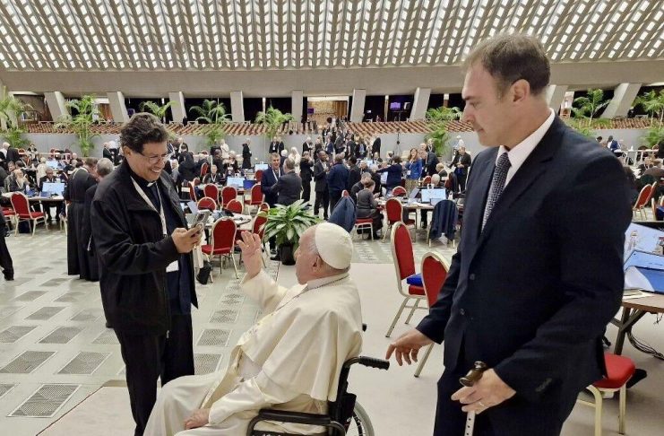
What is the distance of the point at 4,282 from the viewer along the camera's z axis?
5773 millimetres

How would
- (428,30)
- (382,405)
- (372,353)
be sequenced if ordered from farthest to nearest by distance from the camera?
(428,30), (372,353), (382,405)

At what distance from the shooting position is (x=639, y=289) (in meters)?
2.82

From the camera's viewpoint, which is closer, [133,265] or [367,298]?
[133,265]

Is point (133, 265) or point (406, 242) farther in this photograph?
point (406, 242)

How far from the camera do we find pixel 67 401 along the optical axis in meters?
3.04

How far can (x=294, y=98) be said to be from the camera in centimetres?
2856

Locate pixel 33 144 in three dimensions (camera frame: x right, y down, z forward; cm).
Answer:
(-1379, -337, 2016)

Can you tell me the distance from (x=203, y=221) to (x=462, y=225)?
4.45ft

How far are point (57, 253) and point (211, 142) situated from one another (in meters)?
14.4

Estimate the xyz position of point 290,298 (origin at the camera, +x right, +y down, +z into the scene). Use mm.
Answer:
(-194, 377, 2051)

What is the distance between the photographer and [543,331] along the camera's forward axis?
1060mm

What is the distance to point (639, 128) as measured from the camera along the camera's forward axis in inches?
934

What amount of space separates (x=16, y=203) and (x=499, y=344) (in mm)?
9651

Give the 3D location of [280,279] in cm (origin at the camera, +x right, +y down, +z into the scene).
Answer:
(-73, 86, 610)

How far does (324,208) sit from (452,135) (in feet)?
41.8

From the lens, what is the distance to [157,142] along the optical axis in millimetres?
2057

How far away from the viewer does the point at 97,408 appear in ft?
9.39

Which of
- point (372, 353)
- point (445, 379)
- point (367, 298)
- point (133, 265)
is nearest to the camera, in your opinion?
point (445, 379)

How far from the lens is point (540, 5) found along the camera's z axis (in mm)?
23047

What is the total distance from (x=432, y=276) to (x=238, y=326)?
2270mm

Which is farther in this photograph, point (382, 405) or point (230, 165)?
point (230, 165)

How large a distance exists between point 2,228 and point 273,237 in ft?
11.7
